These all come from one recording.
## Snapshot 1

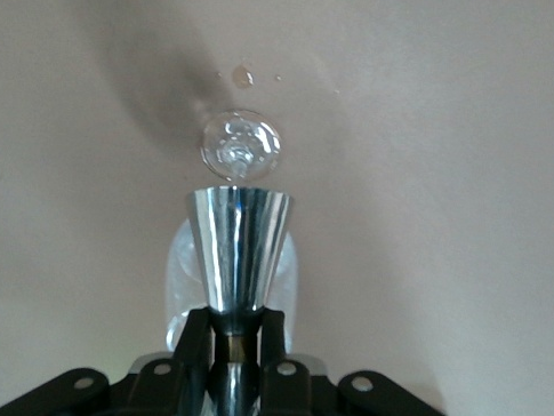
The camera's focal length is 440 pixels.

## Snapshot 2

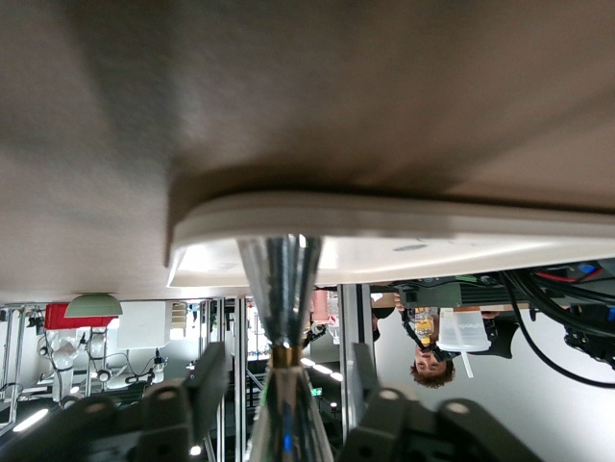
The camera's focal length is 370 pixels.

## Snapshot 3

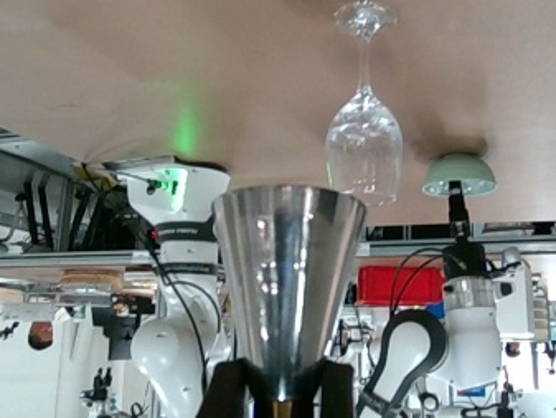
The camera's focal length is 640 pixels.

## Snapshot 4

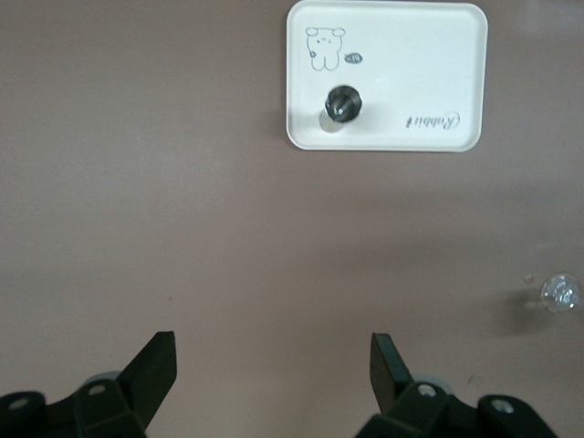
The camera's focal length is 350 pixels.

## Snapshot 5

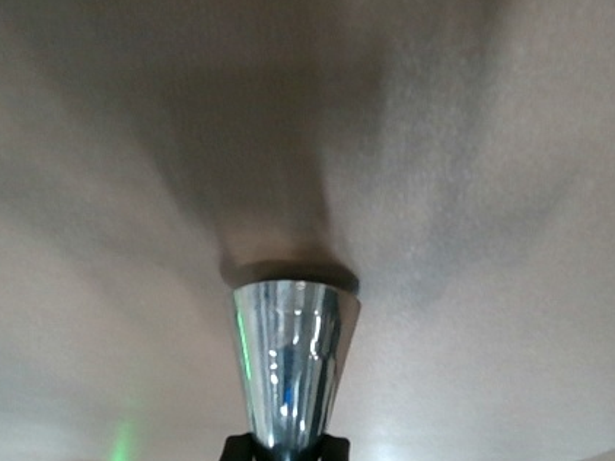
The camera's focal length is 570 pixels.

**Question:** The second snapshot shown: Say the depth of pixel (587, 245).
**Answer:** Roughly 17.5 cm.

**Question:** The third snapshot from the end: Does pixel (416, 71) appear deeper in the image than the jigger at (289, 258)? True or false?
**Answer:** True

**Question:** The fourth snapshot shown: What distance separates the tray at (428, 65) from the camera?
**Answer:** Approximately 55.1 cm.

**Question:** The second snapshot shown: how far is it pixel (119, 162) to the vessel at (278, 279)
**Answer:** Looks like 7.1 cm.

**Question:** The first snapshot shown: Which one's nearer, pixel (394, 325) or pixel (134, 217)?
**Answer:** Should be pixel (134, 217).

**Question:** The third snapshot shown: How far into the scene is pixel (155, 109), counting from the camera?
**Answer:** It's roughly 95.8 cm from the lens.

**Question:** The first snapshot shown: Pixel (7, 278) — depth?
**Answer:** That's 46.2 cm.

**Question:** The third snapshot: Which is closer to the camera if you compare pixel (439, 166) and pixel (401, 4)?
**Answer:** That would be pixel (401, 4).

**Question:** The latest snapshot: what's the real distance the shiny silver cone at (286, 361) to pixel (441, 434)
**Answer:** That's roughly 24.5 cm.

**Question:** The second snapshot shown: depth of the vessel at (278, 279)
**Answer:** Somewhere near 13.8 cm.

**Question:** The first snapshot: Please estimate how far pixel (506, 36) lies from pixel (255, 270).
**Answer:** I get 29.5 cm.

